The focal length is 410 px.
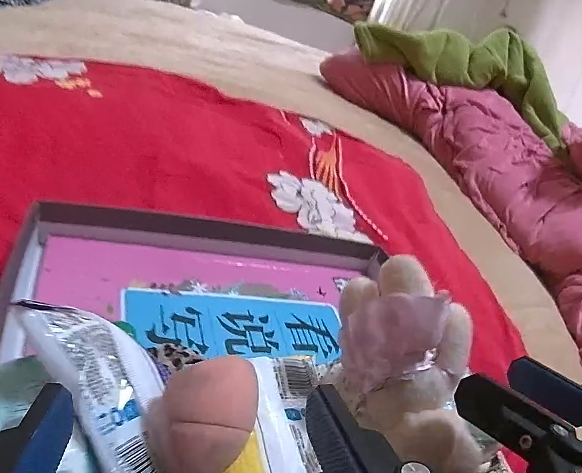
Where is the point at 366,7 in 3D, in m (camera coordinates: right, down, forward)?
(0.642, -1.667, 2.664)

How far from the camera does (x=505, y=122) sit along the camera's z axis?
2.947ft

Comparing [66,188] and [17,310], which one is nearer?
[17,310]

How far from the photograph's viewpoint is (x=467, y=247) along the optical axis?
1.946 ft

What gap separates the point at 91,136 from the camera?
0.37m

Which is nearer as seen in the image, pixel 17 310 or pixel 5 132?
pixel 17 310

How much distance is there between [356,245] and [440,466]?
0.805 ft

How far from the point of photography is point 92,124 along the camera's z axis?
38.9 centimetres

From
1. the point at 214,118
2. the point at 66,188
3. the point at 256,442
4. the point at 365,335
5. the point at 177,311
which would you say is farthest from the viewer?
the point at 214,118

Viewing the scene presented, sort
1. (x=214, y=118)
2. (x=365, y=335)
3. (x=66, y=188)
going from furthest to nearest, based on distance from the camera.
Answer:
(x=214, y=118)
(x=66, y=188)
(x=365, y=335)

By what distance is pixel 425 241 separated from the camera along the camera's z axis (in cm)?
50.3

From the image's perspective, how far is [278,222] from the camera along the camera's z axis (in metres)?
0.40

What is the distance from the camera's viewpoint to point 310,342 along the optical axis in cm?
28.5

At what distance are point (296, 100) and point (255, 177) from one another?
42.4 cm

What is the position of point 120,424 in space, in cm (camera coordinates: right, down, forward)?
(-6.1, 6.9, 13.0)

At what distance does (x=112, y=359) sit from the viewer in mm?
142

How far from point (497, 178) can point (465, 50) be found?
0.42 meters

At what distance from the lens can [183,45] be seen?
87.6 centimetres

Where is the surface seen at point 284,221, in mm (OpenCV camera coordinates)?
(-6, -15, 401)

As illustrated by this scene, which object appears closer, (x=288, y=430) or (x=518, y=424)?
(x=518, y=424)

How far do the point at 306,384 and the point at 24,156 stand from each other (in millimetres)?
306

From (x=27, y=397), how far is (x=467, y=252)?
1.916ft

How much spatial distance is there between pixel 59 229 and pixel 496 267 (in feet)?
1.99
